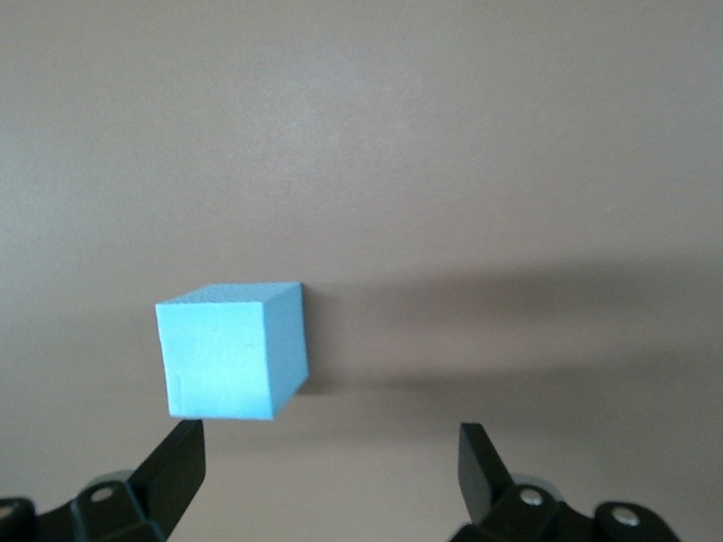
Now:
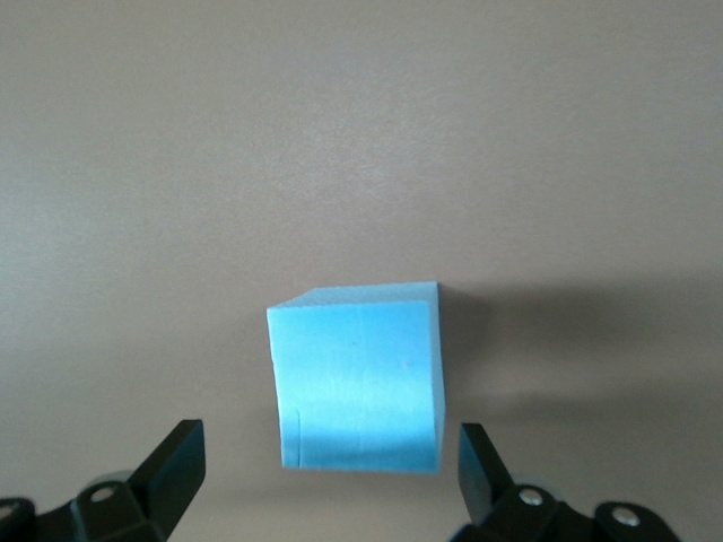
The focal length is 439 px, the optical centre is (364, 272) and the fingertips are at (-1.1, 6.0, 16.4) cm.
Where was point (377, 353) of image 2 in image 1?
[231, 338]
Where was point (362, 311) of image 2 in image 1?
[219, 308]
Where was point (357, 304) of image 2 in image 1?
[216, 303]
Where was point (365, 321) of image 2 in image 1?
[222, 315]
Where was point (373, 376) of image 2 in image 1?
[228, 353]
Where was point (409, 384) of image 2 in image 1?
[251, 359]
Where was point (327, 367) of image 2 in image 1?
[197, 347]
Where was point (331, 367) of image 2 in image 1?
[200, 347]
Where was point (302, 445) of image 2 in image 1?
[182, 400]
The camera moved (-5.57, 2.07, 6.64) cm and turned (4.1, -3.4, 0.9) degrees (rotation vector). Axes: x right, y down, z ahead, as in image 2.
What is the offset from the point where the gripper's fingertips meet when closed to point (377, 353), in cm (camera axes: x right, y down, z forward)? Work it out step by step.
Same point in image 1: (231, 338)
Lens distortion: small
Corrected for the turn = (231, 338) rotated by (-4.1, 3.4, -0.9) degrees = (259, 371)
Shift in x = 259 - 377 = -118 px
Pixels from centre = 259 - 364 = -105 px
Depth = (focal length * move right - pixels from centre * move ahead) / shift = (439 * (-5.57) - (-105) * 6.64) / (-118) = (-2445.23 - (-697.2)) / (-118) = -1748.03 / (-118) = 14.8 cm
Right of the camera = (x - centre x) * depth / focal length = (377 - 364) * 14.8 / 439 = 0.4 cm
Down from the camera = (y - centre y) * depth / focal length = (353 - 272) * 14.8 / 439 = 2.7 cm
Offset = (right, down, depth) - fingertips = (0.4, 2.7, 14.8) - (-1.1, 6.0, 16.4) = (1.5, -3.3, -1.6) cm
Between the fingers? no
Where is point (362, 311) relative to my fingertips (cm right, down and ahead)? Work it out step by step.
Same point in image 1: (219, 308)
Lens distortion: small
Corrected for the turn = (219, 308) rotated by (-4.1, 3.4, -0.9) degrees = (247, 341)
Shift in x = 247 - 362 = -115 px
Pixels from centre = 247 - 364 = -117 px
Depth = (focal length * move right - pixels from centre * move ahead) / shift = (439 * (-5.57) - (-117) * 6.64) / (-115) = (-2445.23 - (-776.88)) / (-115) = -1668.35 / (-115) = 14.5 cm
Right of the camera = (x - centre x) * depth / focal length = (362 - 364) * 14.5 / 439 = -0.1 cm
Down from the camera = (y - centre y) * depth / focal length = (311 - 272) * 14.5 / 439 = 1.3 cm
Offset = (right, down, depth) - fingertips = (-0.1, 1.3, 14.5) - (-1.1, 6.0, 16.4) = (1.0, -4.7, -1.9) cm
Between the fingers? no
